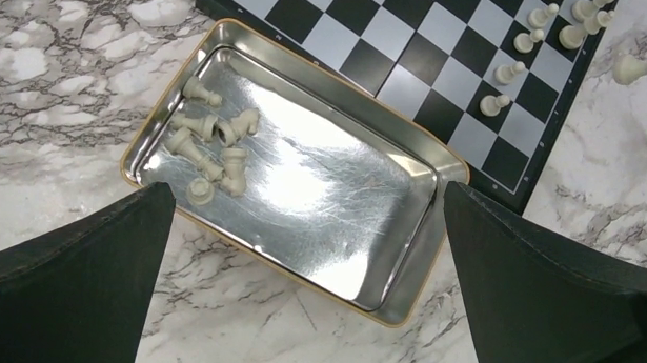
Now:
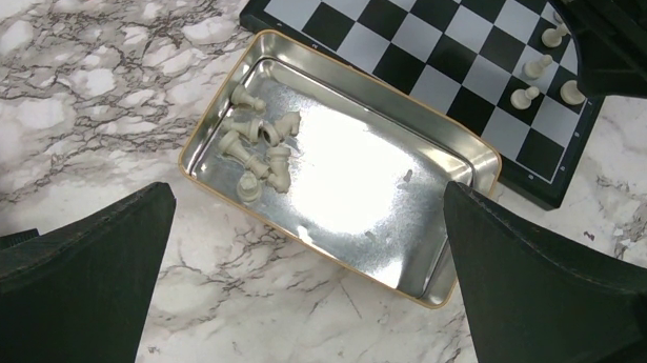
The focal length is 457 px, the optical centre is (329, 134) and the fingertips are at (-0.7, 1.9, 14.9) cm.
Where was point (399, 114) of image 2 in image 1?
[365, 116]
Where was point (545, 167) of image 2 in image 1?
[509, 177]
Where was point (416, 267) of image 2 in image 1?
[374, 278]
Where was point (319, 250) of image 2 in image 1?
[273, 261]
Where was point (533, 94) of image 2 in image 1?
[504, 102]
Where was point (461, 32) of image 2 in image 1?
[434, 31]
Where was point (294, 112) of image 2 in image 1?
[252, 108]
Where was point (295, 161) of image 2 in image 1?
[252, 162]
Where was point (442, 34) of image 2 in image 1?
[414, 32]
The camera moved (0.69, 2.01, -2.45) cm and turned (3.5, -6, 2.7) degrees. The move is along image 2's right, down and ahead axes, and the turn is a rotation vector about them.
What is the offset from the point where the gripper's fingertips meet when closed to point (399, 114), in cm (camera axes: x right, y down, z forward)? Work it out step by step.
In image 1: (365, 116)
Lens distortion: small
With the camera's turn undone = (365, 116) rotated by (-3.5, 6, -2.7) degrees = (413, 141)
Disparity in y = 141 - 114 = 27 px
Pixels from centre = 141 - 134 = 7 px
Depth = (focal length × move down - pixels from centre × move ahead) / disparity = (457 × 2.01 - 7 × (-2.45)) / 27 = (918.57 - (-17.15)) / 27 = 935.72 / 27 = 34.7 cm
Right of the camera = (x - centre x) × depth / focal length = (399 - 329) × 34.7 / 457 = 5.3 cm
Down from the camera = (y - centre y) × depth / focal length = (114 - 134) × 34.7 / 457 = -1.5 cm
From the fingertips = (right, down, depth) - fingertips = (5.3, -1.5, 34.7) - (-0.7, 1.9, 14.9) = (6.0, -3.4, 19.8) cm
If I closed now, would that point be between the fingertips? no
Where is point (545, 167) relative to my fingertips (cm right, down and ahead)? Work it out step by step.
In image 1: (509, 177)
Lens distortion: small
With the camera's turn undone = (509, 177) rotated by (-3.5, 6, -2.7) degrees = (571, 198)
Disparity in y = 198 - 167 = 31 px
Pixels from centre = 198 - 134 = 64 px
Depth = (focal length × move down - pixels from centre × move ahead) / disparity = (457 × 2.01 - 64 × (-2.45)) / 31 = (918.57 - (-156.8)) / 31 = 1075.37 / 31 = 34.7 cm
Right of the camera ≈ 16.6 cm
Down from the camera ≈ 2.5 cm
From the fingertips = (right, down, depth) - fingertips = (16.6, 2.5, 34.7) - (-0.7, 1.9, 14.9) = (17.3, 0.6, 19.8) cm
If I closed now, would that point be between the fingertips? no
